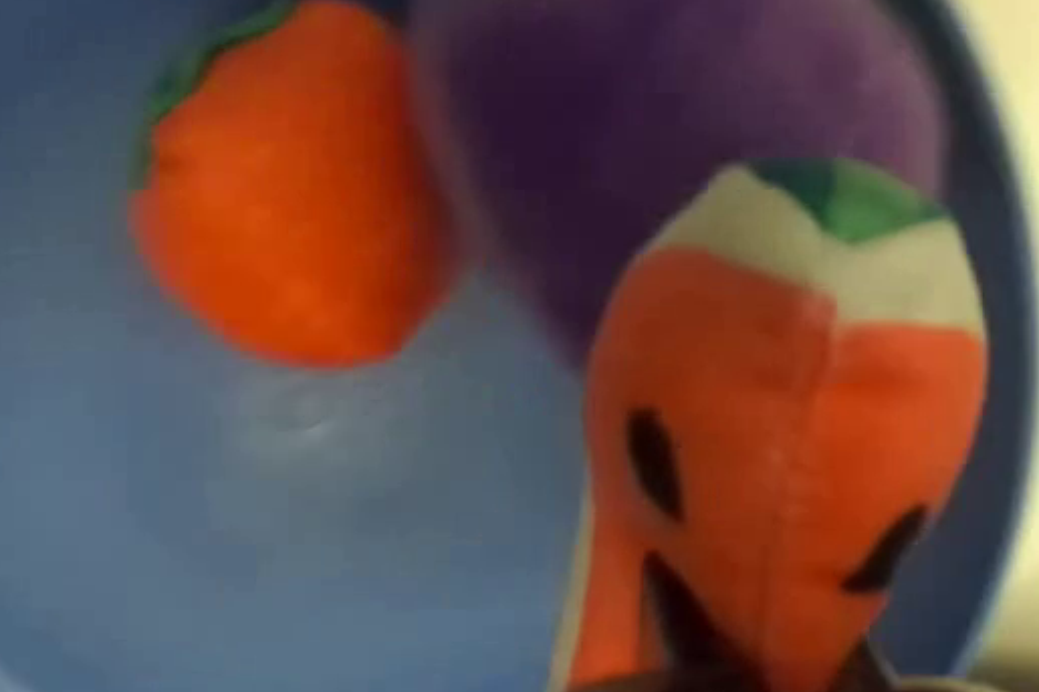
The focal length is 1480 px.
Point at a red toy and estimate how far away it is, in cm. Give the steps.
Position in the image: (307, 202)
Edges: (243, 39), (330, 367)
Apparent size = √((330 - 243)² + (367 - 39)²) = 339 px
Real size ≈ 5.0 cm
Depth = focal length × real size / apparent size = 1480 × 5.0 / 339 = 21.8 cm
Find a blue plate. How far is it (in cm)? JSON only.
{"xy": [25, 545], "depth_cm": 29.5}
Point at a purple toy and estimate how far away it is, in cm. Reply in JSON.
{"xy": [664, 61], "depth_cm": 17.9}
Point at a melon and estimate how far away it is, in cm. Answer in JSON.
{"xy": [789, 406], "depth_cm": 13.1}
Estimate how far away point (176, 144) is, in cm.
21.5
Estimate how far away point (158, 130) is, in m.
0.22
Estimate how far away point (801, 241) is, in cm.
13.4
